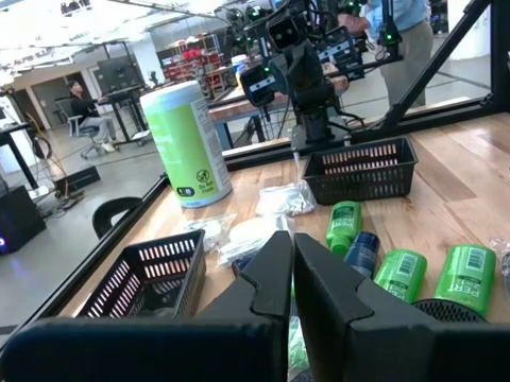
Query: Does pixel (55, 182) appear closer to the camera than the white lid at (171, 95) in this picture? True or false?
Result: false
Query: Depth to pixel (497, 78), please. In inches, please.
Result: about 25.5 inches
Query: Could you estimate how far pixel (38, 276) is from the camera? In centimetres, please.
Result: about 264.8 centimetres
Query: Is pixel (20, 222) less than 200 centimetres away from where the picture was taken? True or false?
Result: false
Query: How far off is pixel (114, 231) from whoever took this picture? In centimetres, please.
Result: about 60.5 centimetres
